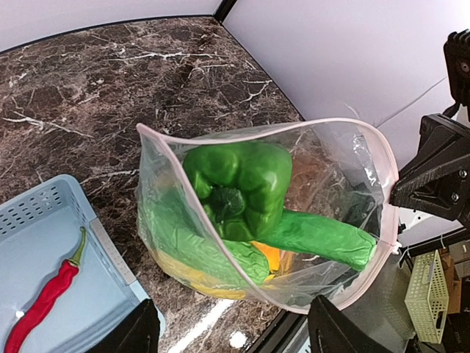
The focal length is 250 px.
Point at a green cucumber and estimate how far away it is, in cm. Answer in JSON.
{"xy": [323, 239], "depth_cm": 17.4}
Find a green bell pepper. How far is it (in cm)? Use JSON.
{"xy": [235, 184], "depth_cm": 14.8}
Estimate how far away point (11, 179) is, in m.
0.27
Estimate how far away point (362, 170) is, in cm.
15.5
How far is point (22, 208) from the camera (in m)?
0.22
